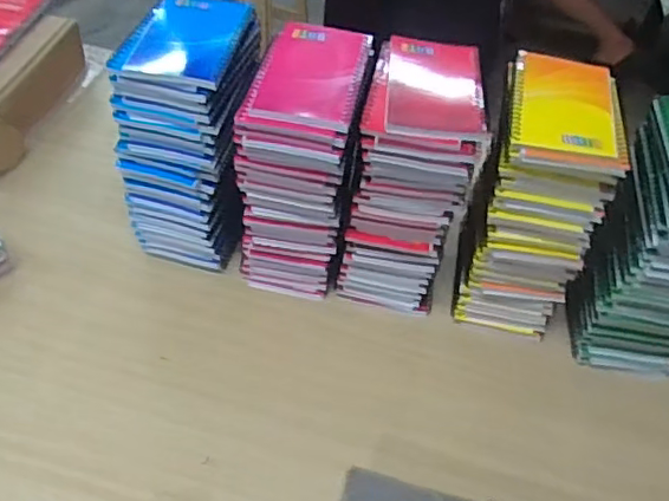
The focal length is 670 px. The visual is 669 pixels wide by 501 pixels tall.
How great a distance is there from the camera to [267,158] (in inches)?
22.74

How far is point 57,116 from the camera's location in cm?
90.0

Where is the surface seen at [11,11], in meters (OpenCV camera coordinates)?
(-0.461, -0.341, 0.962)

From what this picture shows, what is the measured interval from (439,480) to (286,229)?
0.270m

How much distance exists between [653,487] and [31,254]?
2.153 feet

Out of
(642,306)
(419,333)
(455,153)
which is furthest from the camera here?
(419,333)

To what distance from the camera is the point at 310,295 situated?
71.9 cm

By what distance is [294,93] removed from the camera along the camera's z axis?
0.560m

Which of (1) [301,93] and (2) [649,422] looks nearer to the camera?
(1) [301,93]

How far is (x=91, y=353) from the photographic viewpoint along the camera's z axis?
2.111 feet

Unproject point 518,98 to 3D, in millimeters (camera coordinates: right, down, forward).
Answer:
(158, -130, 579)

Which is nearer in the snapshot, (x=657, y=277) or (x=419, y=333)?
(x=657, y=277)

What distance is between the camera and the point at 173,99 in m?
0.588

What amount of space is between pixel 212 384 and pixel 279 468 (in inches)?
4.06

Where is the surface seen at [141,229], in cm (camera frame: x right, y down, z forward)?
(-20.4, -2.2, 71.3)

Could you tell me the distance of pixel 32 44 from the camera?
0.884 m

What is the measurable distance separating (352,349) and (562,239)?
9.10 inches

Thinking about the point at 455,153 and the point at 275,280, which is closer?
the point at 455,153

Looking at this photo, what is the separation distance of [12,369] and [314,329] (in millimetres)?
288

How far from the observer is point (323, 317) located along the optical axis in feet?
2.332

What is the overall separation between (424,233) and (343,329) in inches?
5.53

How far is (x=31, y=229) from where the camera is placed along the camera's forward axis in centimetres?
76.3

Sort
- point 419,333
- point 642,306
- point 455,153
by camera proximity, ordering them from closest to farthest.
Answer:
point 455,153 < point 642,306 < point 419,333
